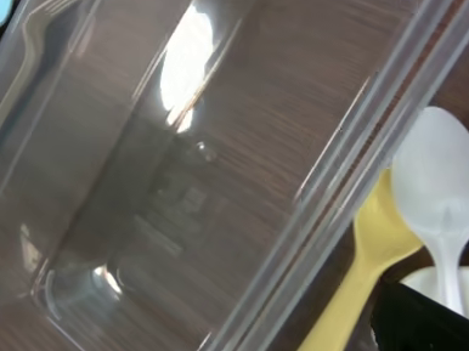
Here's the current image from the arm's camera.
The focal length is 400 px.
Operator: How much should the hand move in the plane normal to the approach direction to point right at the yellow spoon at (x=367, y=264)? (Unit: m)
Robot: The alignment correction needed for the yellow spoon at (x=367, y=264) in the tool frame is 0.086 m right and 0.051 m down.
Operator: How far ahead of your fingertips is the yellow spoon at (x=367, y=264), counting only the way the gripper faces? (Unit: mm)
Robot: 73 mm.
